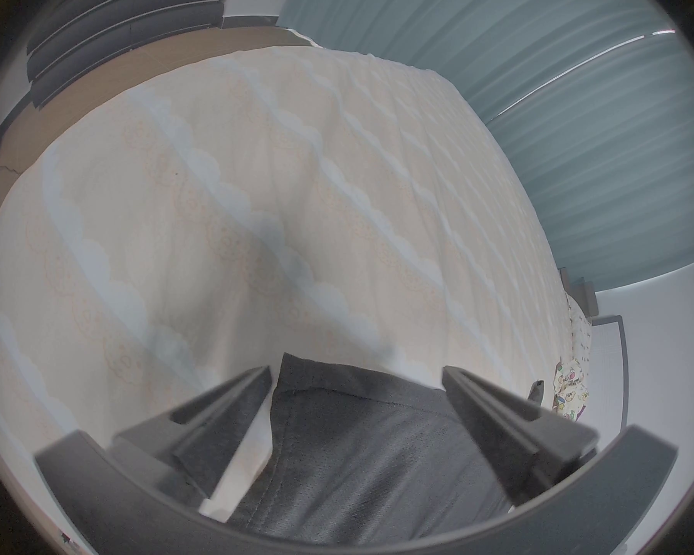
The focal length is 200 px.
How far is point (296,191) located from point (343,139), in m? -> 0.075 m
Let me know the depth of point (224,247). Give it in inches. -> 3.5 in
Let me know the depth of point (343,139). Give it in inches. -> 5.7 in
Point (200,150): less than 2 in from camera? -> No
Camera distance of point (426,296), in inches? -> 6.0 in
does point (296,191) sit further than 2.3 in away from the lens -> Yes
